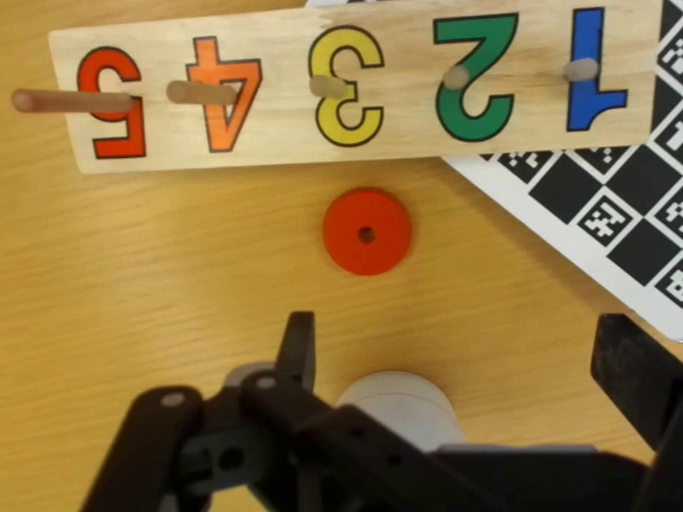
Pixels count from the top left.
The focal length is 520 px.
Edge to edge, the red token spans 1.5 in.
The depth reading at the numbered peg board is 7.2 in.
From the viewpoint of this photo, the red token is 8.3 in away.
